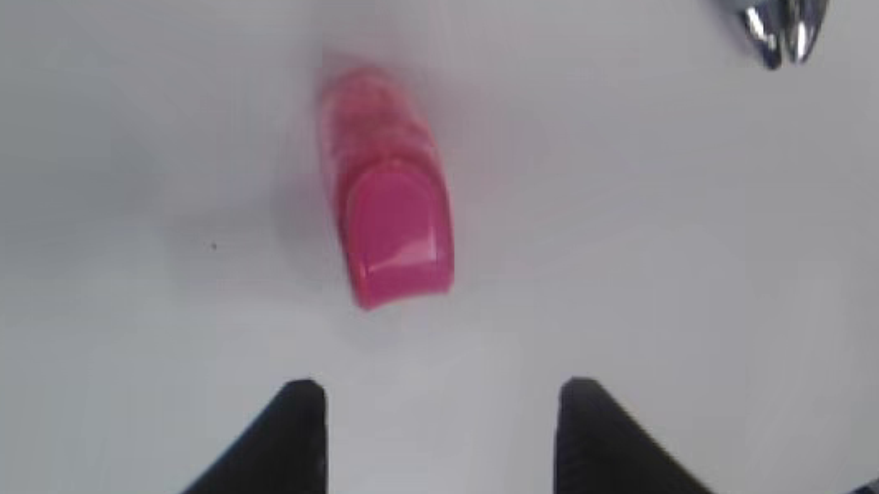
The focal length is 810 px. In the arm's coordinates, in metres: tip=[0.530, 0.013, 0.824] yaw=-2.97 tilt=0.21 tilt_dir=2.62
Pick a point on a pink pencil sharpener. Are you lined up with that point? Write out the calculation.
Pink pencil sharpener: at (387, 212)
Going straight down, the gripper lands at: (395, 240)
Error right in the picture ≈ -0.006 m
Error up in the picture ≈ 0.025 m
Picture right, in the arm's axes = (cos(yaw), sin(yaw)) = (cos(-2.97), sin(-2.97)) = (-0.985, -0.171)
Picture up, in the arm's axes = (-sin(yaw), cos(yaw)) = (0.171, -0.985)
Move = error right × picture right + error up × picture up = -0.006 × (-0.985, -0.171) + 0.025 × (0.171, -0.985) = (0.010, -0.024) m
Target = tip + move = (0.530, 0.013) + (0.010, -0.024) = (0.540, -0.011) m
Length of the move = √(0.010² + (-0.024)²) = 0.026 m
Lined up (within 0.02 m)? 0.026 ≥ 0.02, so no
